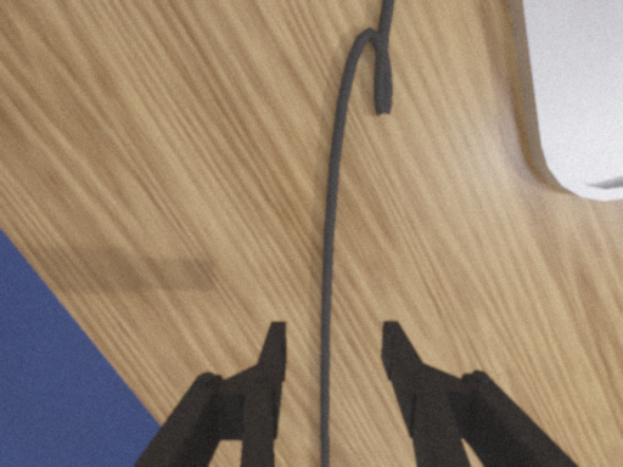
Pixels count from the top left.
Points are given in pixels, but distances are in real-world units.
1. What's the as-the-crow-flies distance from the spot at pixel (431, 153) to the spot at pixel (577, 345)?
Around 14.0 cm.
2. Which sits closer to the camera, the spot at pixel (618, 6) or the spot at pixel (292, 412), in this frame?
The spot at pixel (618, 6).
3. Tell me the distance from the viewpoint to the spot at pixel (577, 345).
Around 21.0 cm.
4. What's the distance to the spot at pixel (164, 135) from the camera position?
Around 18.0 cm.
